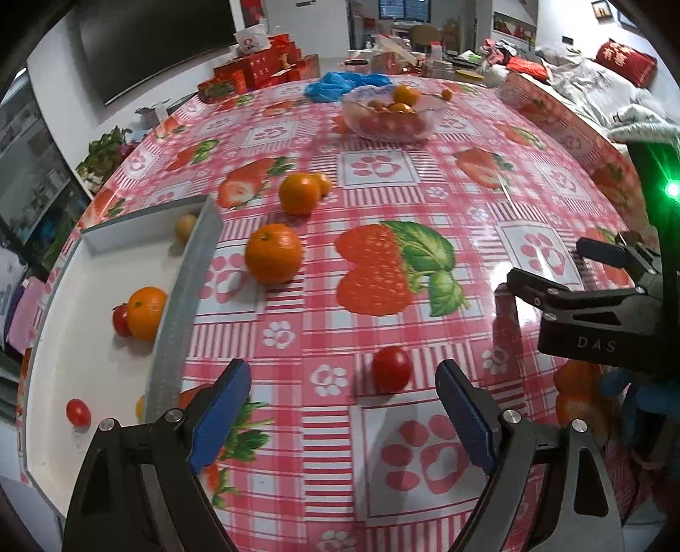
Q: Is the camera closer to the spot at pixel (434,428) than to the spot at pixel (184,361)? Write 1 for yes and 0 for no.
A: 1
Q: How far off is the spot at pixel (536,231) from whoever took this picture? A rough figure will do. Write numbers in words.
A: eighteen centimetres
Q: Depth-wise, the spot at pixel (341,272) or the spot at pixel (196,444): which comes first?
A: the spot at pixel (196,444)
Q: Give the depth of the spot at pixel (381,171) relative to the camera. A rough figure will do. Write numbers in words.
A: twenty-three centimetres
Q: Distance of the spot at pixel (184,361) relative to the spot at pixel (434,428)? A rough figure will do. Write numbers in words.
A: fifteen centimetres
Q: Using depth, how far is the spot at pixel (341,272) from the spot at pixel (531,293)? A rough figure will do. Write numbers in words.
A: twelve centimetres
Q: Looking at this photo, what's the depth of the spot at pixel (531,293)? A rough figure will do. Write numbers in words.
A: thirteen centimetres
